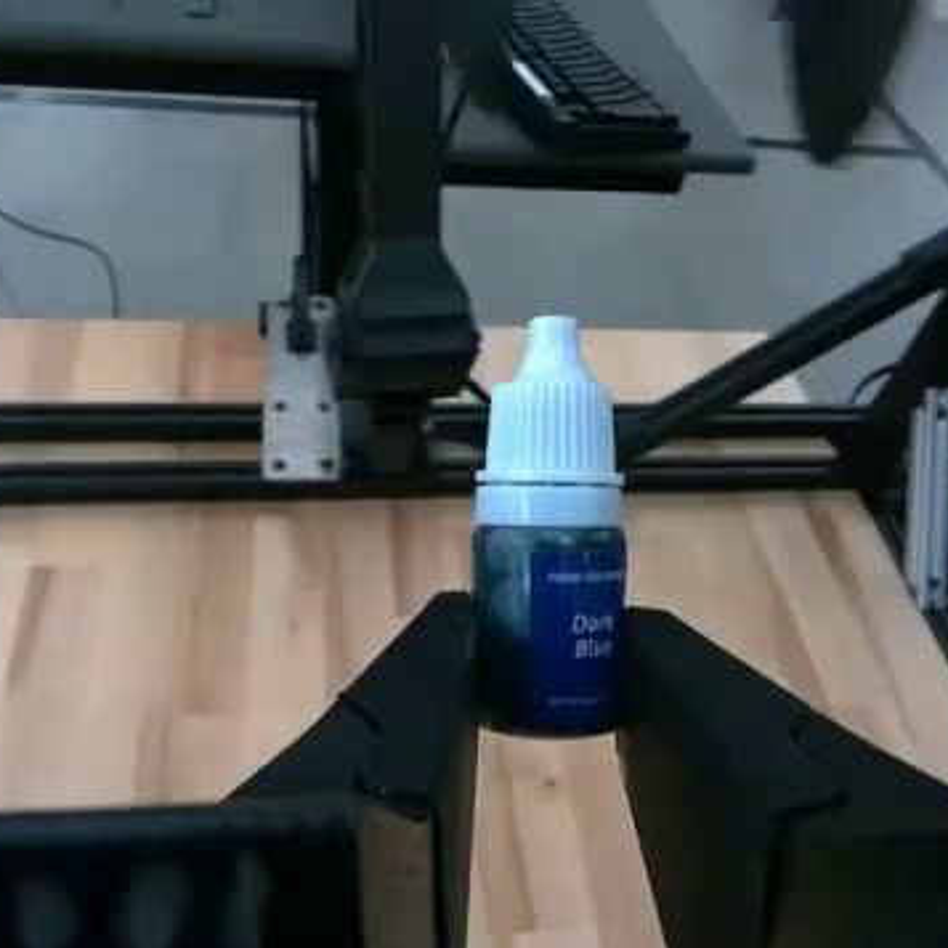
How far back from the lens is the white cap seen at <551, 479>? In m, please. Roughly 0.098 metres.
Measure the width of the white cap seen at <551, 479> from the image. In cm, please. Roughly 1.4 centimetres.
